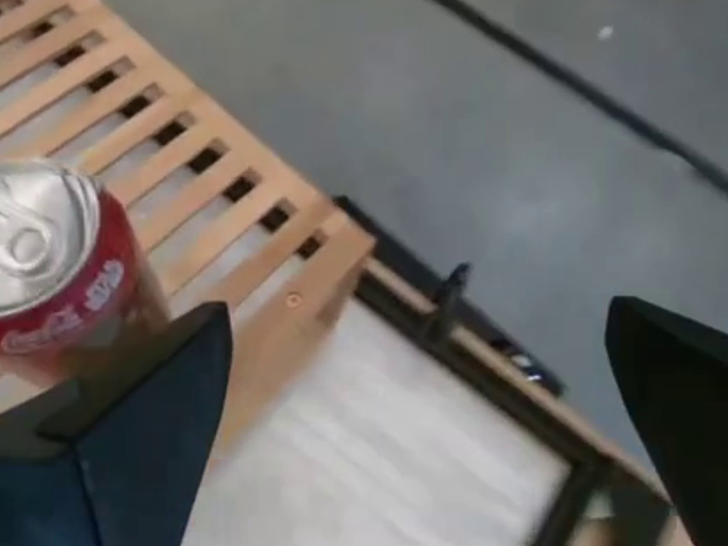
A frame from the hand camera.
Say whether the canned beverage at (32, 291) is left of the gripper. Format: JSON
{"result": true}

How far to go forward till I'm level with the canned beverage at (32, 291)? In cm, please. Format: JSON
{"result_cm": 4.8}

